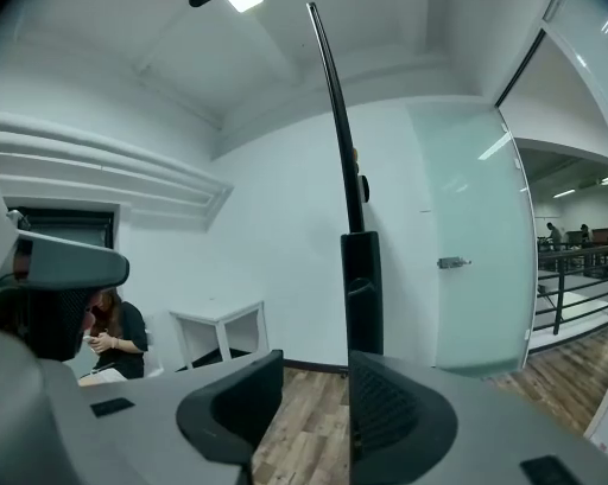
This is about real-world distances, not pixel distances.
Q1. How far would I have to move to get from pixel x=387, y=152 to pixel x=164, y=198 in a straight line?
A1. 2.21 m

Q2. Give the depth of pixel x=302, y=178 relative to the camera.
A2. 1.63 m

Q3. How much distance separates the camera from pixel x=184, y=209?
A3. 1.91 m

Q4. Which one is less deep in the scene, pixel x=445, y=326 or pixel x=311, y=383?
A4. pixel x=445, y=326

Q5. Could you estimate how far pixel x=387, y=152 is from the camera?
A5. 1.33 m

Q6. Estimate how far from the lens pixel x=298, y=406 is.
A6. 1.07 m

